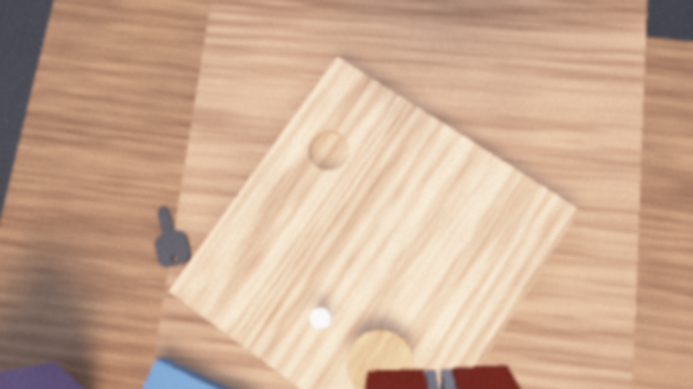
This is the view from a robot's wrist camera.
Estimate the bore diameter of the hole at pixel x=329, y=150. 26 mm
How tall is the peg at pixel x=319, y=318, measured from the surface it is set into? 13 mm
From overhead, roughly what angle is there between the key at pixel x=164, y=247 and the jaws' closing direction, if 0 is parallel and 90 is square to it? 76°
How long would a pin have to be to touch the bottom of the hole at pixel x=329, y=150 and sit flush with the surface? 8 mm
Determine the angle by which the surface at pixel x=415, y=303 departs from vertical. 90°
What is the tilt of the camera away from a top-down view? 12°
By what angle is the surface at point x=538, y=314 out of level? 0°
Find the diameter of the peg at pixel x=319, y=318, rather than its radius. 11 mm
